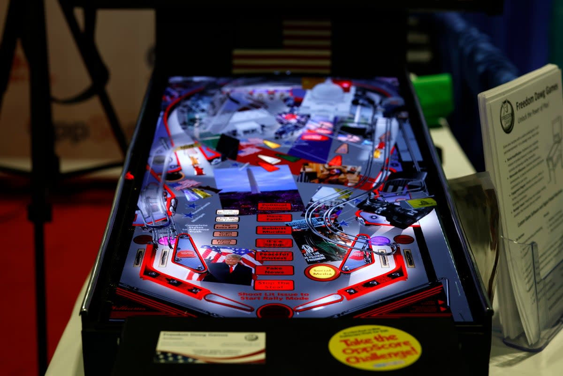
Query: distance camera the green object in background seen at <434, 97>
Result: Its depth is about 124.5 cm.
